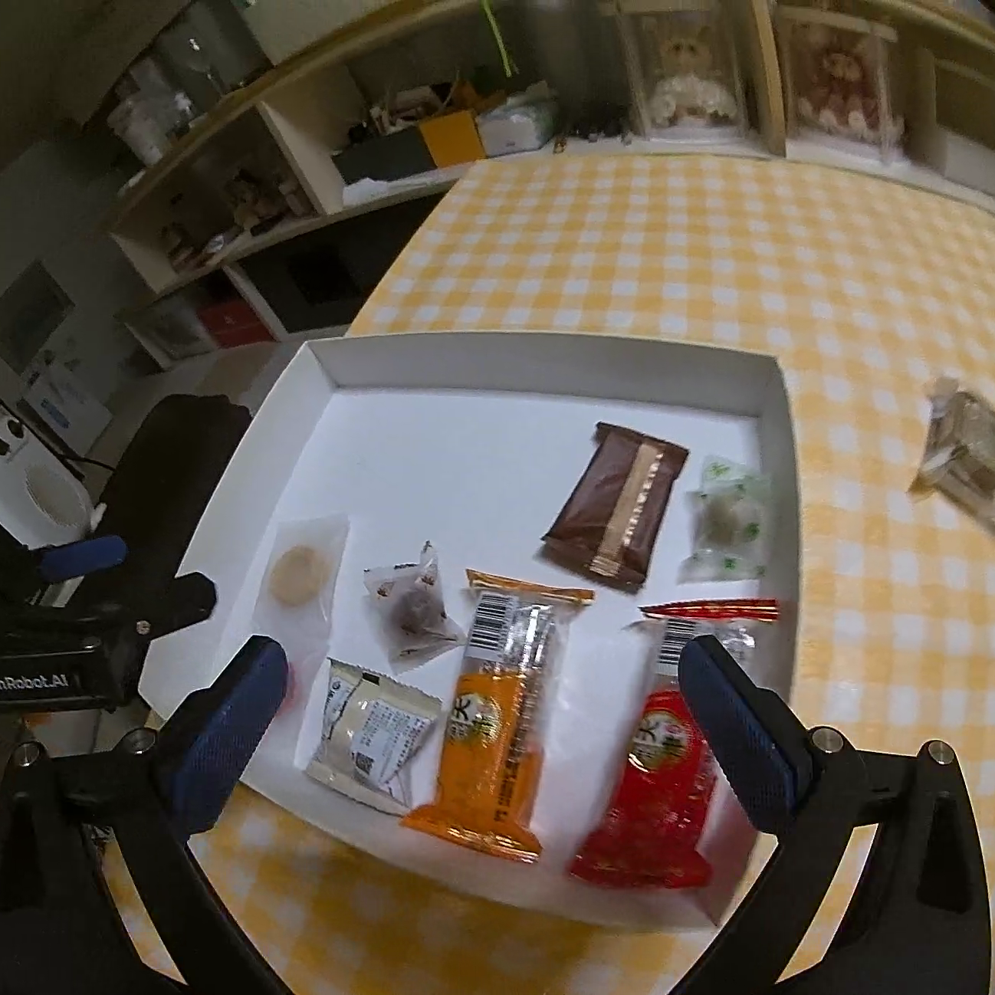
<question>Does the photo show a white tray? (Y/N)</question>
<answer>Y</answer>
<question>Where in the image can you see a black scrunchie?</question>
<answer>This image doesn't seem to have a black scrunchie in it.</answer>
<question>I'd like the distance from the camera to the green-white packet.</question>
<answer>around 0.202 m</answer>
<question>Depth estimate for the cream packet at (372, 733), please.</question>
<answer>around 0.197 m</answer>
